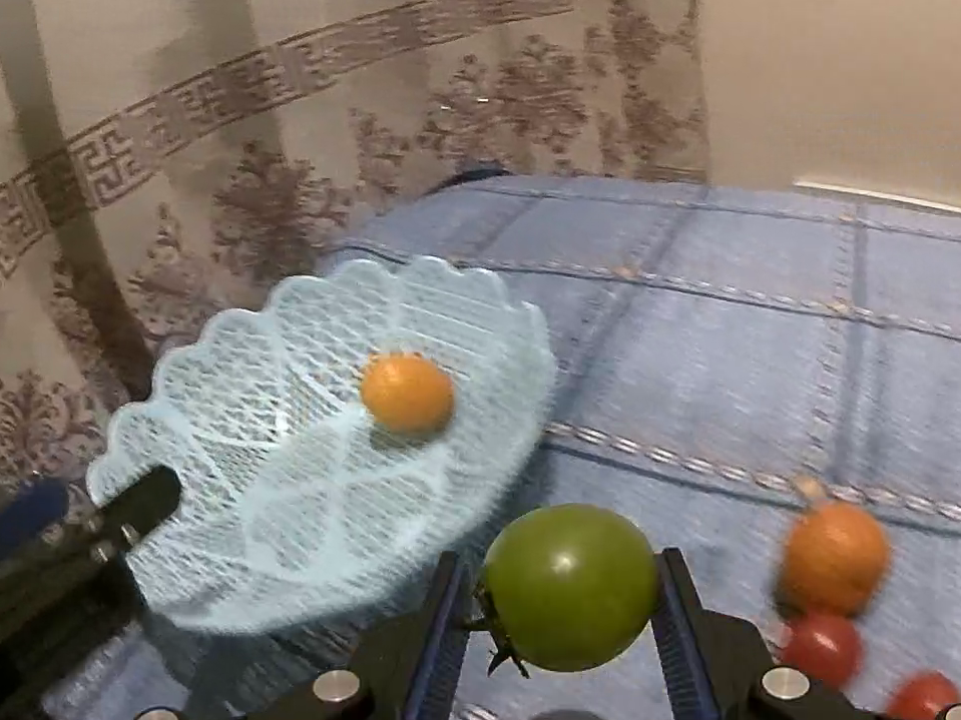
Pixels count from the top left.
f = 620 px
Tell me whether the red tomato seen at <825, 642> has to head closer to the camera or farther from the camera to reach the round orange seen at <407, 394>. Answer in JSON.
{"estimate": "farther"}
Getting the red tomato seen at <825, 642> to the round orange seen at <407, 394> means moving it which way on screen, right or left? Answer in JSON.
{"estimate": "left"}
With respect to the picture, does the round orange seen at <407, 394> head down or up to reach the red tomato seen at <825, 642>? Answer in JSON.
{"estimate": "down"}
